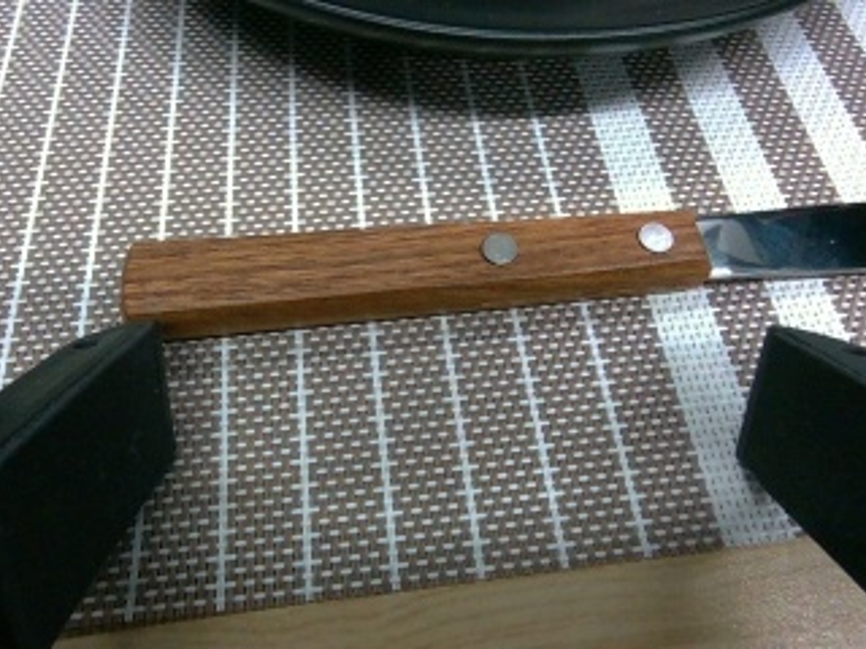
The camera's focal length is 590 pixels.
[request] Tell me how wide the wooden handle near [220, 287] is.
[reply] ~1.5 cm
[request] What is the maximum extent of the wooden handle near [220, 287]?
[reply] ~9.7 cm
